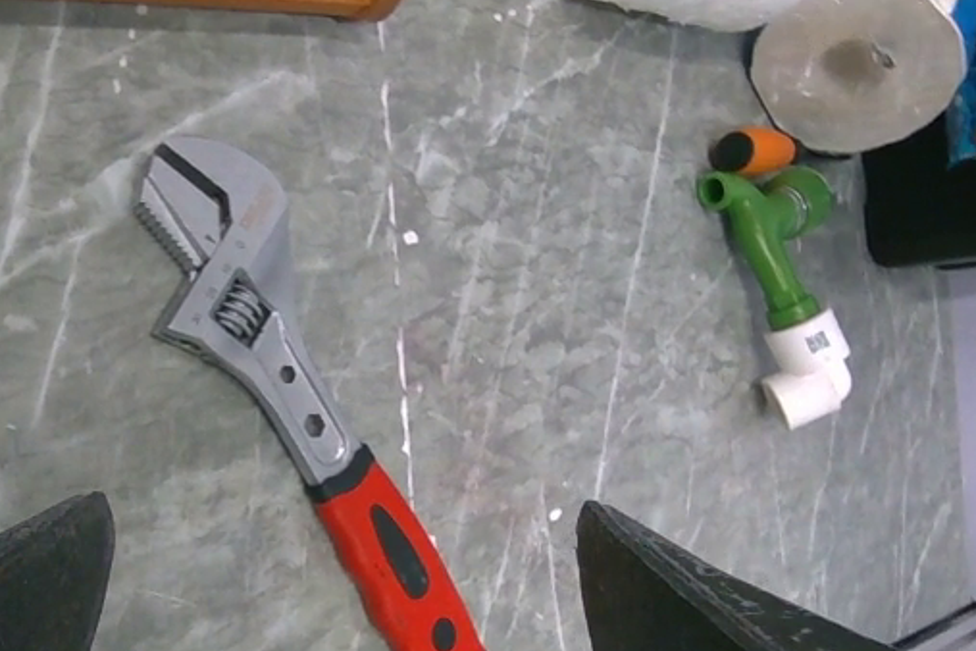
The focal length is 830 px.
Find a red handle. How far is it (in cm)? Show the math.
Pixel: (380, 538)
Endpoints: (364, 602), (442, 561)
Apparent size = √((442 - 364)² + (602 - 561)²) = 88 px
Physical size ≈ 3.4 cm
Depth = focal length · physical size / apparent size = 830 · 3.4 / 88 = 32.1 cm
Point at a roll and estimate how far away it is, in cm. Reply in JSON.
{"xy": [861, 56], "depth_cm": 46.0}
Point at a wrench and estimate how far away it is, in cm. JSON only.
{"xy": [210, 210], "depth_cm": 26.8}
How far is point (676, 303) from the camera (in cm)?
45.0
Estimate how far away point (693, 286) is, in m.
0.46
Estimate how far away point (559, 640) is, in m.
0.38
